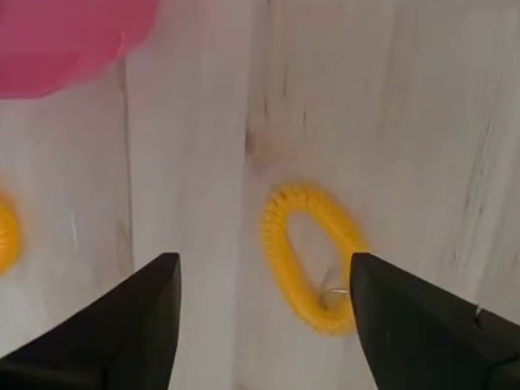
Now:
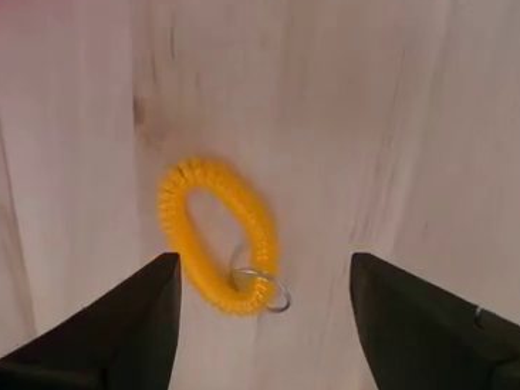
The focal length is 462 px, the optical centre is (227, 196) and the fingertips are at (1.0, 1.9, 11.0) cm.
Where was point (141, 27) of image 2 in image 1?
[258, 72]
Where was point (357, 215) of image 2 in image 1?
[445, 245]
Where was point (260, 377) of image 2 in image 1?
out of view
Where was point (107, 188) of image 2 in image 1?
[216, 209]
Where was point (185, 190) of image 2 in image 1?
[287, 213]
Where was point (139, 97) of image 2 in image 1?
[252, 132]
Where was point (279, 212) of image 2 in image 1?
[371, 238]
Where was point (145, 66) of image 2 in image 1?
[259, 105]
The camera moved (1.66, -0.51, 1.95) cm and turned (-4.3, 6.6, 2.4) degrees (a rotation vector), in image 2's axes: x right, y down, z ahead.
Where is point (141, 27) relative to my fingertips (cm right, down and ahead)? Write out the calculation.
Match in image 1: (258, 72)
Lens distortion: small
Without the rotation = (258, 72) rotated by (4.3, -6.6, -2.4) degrees = (199, 34)
Shift in x = 199 - 141 = 58 px
Pixels from centre = 199 - 227 = -28 px
Depth = (focal length · move right - pixels from centre · move ahead) / shift = (462 · 1.66 - (-28) · 1.95) / 58 = (766.92 - (-54.6)) / 58 = 821.52 / 58 = 14.2 cm
Right of the camera = (x - centre x) · depth / focal length = (141 - 227) · 14.2 / 462 = -2.6 cm
Down from the camera = (y - centre y) · depth / focal length = (27 - 196) · 14.2 / 462 = -5.2 cm
Offset = (right, down, depth) - fingertips = (-2.6, -5.2, 14.2) - (1.0, 1.9, 11.0) = (-3.6, -7.1, 3.2) cm
If I closed now, would that point be between the fingertips? no
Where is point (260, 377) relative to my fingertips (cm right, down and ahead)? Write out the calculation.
Match in image 1: out of view, so can't triangulate
Depth ≈ 20.0 cm
Right of the camera = (x - centre x) · depth / focal length = (260 - 227) · 20.0 / 462 = 1.4 cm
Down from the camera = (y - centre y) · depth / focal length = (377 - 196) · 20.0 / 462 = 7.8 cm
Offset = (right, down, depth) - fingertips = (1.4, 7.8, 20.0) - (1.0, 1.9, 11.0) = (0.4, 5.9, 9.0) cm
If I closed now, would that point be between the fingertips? no
